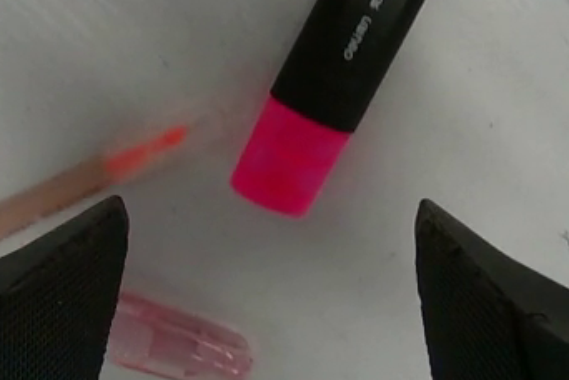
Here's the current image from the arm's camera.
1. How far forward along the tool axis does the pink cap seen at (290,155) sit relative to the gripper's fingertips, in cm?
Approximately 3.5cm.
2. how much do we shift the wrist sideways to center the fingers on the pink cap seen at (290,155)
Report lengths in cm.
Right: 0.4cm.
